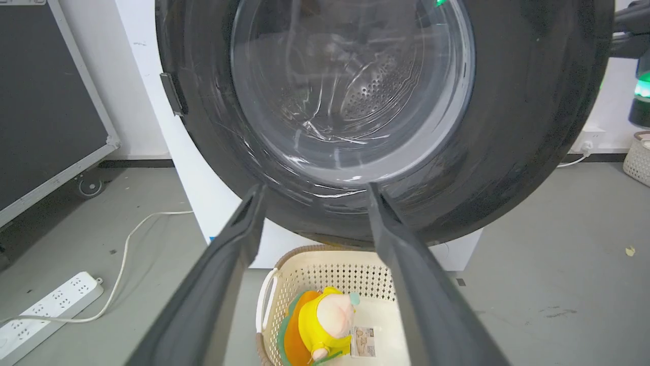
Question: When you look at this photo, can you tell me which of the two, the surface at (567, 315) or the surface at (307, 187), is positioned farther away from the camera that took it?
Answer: surface at (567, 315)

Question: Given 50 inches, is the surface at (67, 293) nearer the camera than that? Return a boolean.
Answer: True

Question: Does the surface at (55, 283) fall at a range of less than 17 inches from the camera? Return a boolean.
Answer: False

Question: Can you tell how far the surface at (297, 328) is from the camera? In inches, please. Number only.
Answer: 17.6

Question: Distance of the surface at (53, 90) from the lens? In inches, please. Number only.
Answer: 30.9

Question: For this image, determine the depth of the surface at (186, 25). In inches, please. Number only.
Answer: 12.3

